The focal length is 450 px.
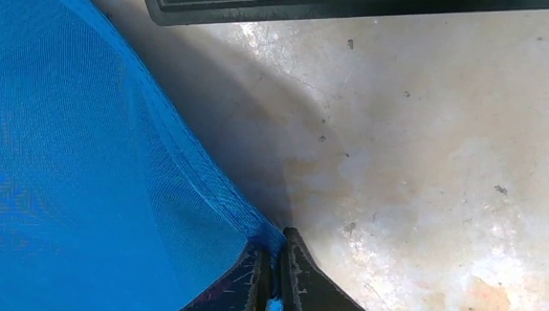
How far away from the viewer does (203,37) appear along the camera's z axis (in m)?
0.118

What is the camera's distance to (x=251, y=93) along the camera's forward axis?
124 millimetres

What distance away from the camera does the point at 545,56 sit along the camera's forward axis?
0.303 ft

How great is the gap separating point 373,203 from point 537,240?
0.150 feet

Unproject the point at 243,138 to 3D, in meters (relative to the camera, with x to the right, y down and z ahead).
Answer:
(-0.009, -0.005, 0.134)

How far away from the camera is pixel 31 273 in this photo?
243 mm

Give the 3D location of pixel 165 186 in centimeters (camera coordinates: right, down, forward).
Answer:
(-3.7, 1.1, 15.7)

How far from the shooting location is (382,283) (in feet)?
0.499

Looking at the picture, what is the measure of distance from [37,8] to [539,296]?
17.0cm

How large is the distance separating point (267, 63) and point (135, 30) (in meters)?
0.038

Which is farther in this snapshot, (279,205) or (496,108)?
(279,205)

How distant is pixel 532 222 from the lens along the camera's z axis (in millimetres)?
117

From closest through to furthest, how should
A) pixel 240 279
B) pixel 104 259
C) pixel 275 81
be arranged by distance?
pixel 240 279 < pixel 275 81 < pixel 104 259

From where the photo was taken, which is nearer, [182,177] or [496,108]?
[496,108]

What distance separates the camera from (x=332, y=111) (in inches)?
4.65

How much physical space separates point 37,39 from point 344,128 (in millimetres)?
96

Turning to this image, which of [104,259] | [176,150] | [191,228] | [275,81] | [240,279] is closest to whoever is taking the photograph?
[240,279]

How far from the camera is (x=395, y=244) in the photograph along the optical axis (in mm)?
139

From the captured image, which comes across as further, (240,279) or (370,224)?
(370,224)

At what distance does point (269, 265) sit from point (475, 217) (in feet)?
0.192

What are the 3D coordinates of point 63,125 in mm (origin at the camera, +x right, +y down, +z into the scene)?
(-73, -10, 159)

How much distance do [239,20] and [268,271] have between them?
0.178ft

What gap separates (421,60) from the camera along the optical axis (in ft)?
0.335
